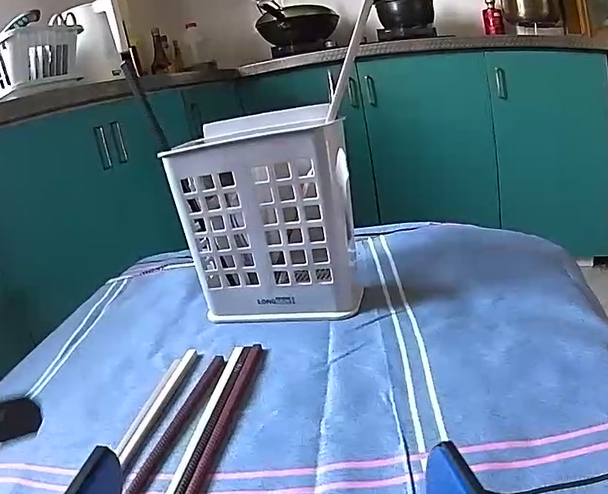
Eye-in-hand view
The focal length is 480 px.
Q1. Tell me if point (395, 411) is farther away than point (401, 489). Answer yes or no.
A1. yes

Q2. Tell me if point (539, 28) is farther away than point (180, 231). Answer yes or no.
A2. yes

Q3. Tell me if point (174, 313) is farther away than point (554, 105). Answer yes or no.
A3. no

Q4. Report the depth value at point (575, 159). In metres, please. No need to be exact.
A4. Approximately 1.4 meters.

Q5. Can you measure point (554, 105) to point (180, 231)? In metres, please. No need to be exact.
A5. I'd say 1.2 meters.

